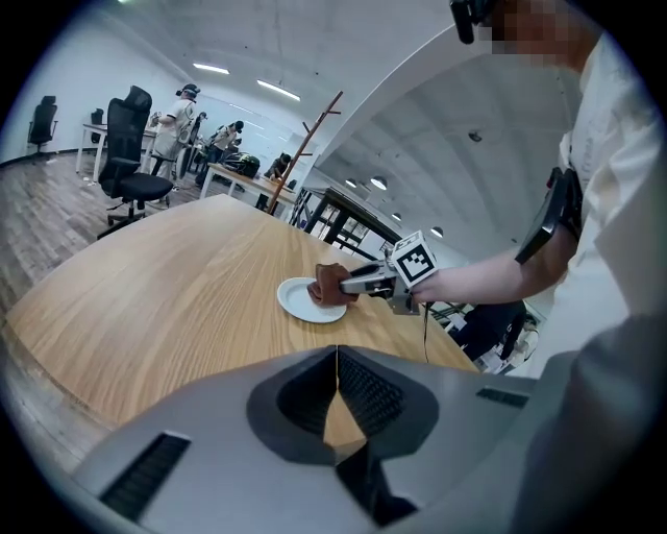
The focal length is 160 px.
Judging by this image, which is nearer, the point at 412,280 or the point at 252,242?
the point at 412,280

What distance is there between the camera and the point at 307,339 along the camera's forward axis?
23.4 cm

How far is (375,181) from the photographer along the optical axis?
3696 mm

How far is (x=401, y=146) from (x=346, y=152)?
2237 millimetres

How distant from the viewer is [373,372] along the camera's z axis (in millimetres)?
68

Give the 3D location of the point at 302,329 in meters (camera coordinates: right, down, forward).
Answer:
(-0.051, 0.102, 0.247)

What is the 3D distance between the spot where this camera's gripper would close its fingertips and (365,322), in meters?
0.282

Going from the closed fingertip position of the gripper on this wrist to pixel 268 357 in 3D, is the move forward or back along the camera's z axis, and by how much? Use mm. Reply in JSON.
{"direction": "forward", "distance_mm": 63}

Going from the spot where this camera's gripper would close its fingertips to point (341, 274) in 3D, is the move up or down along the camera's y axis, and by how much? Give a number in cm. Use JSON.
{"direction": "up", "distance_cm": 3.8}

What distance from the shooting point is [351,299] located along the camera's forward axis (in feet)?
1.128

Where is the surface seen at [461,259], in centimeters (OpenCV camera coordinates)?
(473.8, -30.3, 491.7)

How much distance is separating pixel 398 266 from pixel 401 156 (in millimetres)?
4740

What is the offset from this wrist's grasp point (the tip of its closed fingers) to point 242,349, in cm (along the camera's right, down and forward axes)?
(-11.8, 4.6, 5.1)

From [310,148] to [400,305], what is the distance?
209.48 inches

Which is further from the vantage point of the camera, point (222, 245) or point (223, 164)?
point (223, 164)

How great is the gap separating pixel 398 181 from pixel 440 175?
1677mm

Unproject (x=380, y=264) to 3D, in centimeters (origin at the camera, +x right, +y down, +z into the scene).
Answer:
(10.1, -0.6, 33.0)

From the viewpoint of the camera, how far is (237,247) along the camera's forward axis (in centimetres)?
33.5

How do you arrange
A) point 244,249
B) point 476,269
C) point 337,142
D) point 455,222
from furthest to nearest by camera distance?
point 455,222 > point 337,142 > point 244,249 > point 476,269

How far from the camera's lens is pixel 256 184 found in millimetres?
1441

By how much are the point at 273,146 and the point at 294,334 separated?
545.8cm

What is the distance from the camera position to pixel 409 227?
5.871 meters

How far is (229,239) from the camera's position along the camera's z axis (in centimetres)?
34.5

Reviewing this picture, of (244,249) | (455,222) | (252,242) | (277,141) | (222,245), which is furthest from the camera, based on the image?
(455,222)

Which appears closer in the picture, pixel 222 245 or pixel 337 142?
pixel 222 245

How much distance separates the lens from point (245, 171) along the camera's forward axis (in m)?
1.440

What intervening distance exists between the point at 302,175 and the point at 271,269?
4.885 m
